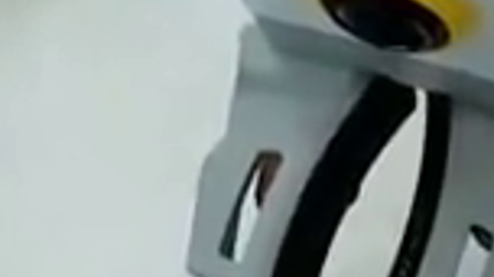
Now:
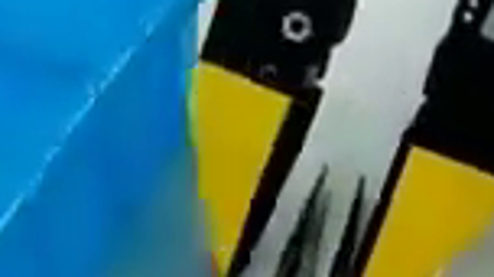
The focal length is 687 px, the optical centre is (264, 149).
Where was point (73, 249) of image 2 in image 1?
out of view
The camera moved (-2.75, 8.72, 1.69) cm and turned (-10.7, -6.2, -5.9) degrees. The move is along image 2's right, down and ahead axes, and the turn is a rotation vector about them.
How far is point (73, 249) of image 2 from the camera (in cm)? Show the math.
In image 1: out of view, so can't triangulate
Estimated depth ≈ 13.3 cm
